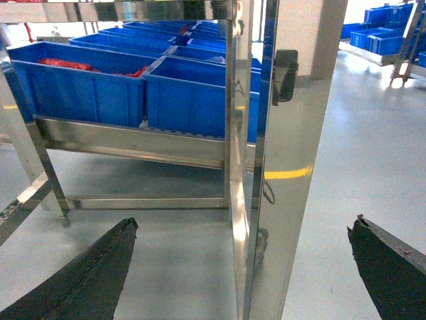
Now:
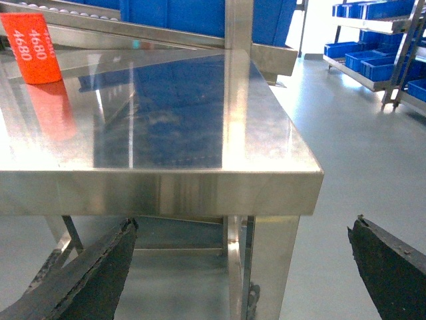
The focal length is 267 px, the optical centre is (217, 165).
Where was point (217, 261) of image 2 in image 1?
[218, 215]
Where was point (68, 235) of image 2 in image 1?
[45, 175]
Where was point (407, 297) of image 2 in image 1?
on the gripper
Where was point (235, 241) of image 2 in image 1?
[239, 180]
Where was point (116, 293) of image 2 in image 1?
on the gripper
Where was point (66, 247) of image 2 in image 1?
[45, 187]
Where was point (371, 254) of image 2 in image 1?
on the gripper
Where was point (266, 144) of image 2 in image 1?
out of view
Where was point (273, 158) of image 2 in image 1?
out of view
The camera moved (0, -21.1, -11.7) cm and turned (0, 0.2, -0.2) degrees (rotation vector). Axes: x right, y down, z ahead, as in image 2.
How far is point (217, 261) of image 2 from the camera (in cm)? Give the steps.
Match in image 1: (218, 215)
Lens distortion: small
With the camera's turn undone = (218, 215) rotated by (0, -0.2, 0.2) degrees = (217, 215)
Disparity in y = 215 - 261 = -46 px
Pixels from centre = 215 - 165 = 50 px
Depth = (focal length * move down - pixels from centre * move ahead) / disparity = (267 * (-21.1) - 50 * (-11.7)) / (-46) = (-5633.7 - (-585)) / (-46) = -5048.7 / (-46) = 109.8 cm
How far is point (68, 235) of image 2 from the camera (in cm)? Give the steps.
Match in image 1: (45, 175)
Lens distortion: small
With the camera's turn undone = (45, 175) rotated by (0, -0.2, 0.2) degrees = (44, 174)
Disparity in y = 174 - 235 = -61 px
Pixels from centre = 174 - 165 = 9 px
Depth = (focal length * move down - pixels from centre * move ahead) / disparity = (267 * (-21.1) - 9 * (-11.7)) / (-61) = (-5633.7 - (-105.3)) / (-61) = -5528.4 / (-61) = 90.6 cm
